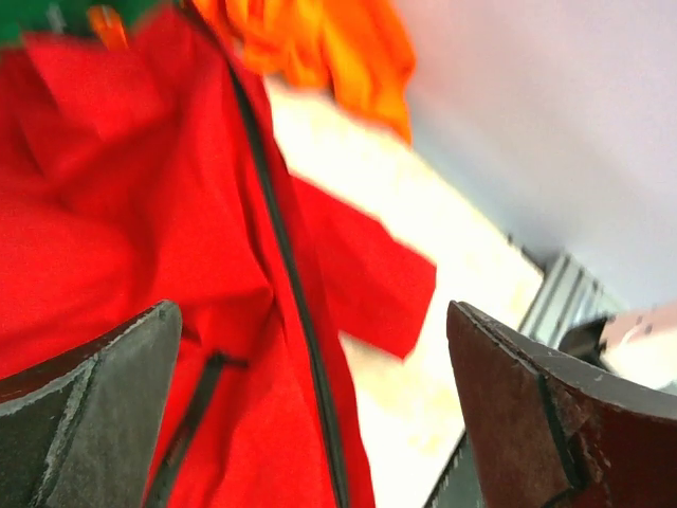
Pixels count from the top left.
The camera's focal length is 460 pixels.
Query: Which one is deeper in the image, the slanted pocket zip at (x=190, y=413) or the zipper at (x=280, y=233)?
Options: the zipper | the slanted pocket zip
Result: the zipper
Query: What's the range from the camera to pixel (x=361, y=360)?
Options: 61.5 inches | 35.0 inches | 19.9 inches
Result: 19.9 inches
Query: Can you tell me which is farther away, pixel (x=290, y=376) or pixel (x=541, y=134)?
Options: pixel (x=541, y=134) | pixel (x=290, y=376)
Result: pixel (x=541, y=134)
Query: From this vantage point, how far off is pixel (x=195, y=143)?
Options: 23.4 inches | 8.1 inches | 39.7 inches | 13.8 inches
Result: 13.8 inches
Query: I'm trying to tell which is farther from the camera, pixel (x=533, y=68) or pixel (x=6, y=460).
Options: pixel (x=533, y=68) | pixel (x=6, y=460)
Result: pixel (x=533, y=68)
Query: In this picture, how far from the camera is pixel (x=52, y=318)?
Options: 6.6 inches | 11.5 inches
Result: 11.5 inches
Query: How far would I have to move to get from the slanted pocket zip at (x=190, y=413) to the zipper at (x=280, y=233) in a straight line?
Options: 2.8 inches | 1.3 inches | 0.6 inches | 6.1 inches
Result: 6.1 inches
